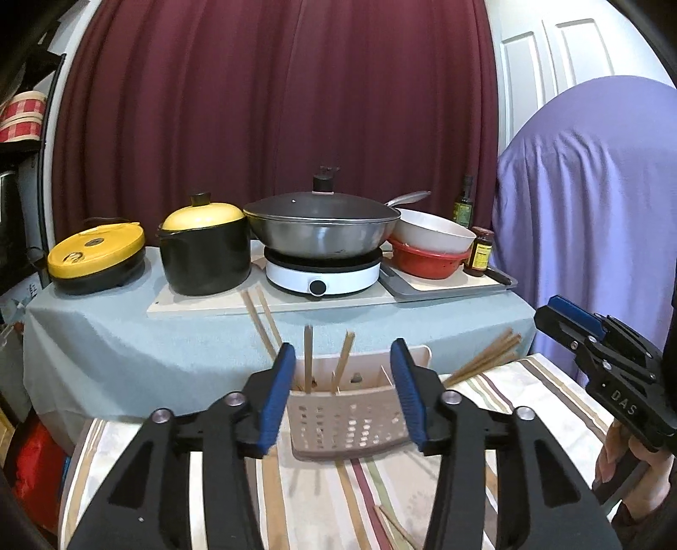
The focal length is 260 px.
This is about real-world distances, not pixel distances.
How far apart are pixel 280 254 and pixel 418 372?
1.380ft

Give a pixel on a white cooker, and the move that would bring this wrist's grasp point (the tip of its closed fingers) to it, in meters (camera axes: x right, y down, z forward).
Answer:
(321,275), offset (-0.036, -0.052, 0.327)

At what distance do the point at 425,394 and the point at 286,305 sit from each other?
0.42 m

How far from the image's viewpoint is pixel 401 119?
2.574 ft

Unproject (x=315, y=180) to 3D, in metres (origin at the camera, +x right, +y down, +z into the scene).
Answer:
(-0.054, -0.216, 0.501)

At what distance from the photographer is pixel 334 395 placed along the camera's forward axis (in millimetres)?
247

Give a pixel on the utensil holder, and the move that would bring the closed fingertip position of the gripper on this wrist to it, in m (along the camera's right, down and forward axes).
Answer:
(349,416), offset (0.008, 0.114, 0.136)

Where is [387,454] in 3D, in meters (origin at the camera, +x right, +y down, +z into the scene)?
(0.065, 0.242, 0.310)

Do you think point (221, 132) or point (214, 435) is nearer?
point (214, 435)

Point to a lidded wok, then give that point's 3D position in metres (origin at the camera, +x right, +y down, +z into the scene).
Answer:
(321, 224), at (-0.032, -0.096, 0.402)

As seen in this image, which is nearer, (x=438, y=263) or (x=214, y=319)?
(x=214, y=319)

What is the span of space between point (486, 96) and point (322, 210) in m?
0.81

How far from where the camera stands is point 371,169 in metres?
0.85

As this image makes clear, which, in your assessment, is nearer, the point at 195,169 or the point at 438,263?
the point at 438,263

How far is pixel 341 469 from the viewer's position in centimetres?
28.6

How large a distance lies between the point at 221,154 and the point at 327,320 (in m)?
0.67

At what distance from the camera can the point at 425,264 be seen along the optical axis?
574 millimetres

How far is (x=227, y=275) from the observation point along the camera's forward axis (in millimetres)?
500

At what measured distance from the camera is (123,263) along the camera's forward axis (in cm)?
42.0

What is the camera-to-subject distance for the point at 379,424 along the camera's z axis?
0.28 meters

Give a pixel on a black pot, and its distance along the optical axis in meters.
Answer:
[205,249], 0.443 meters
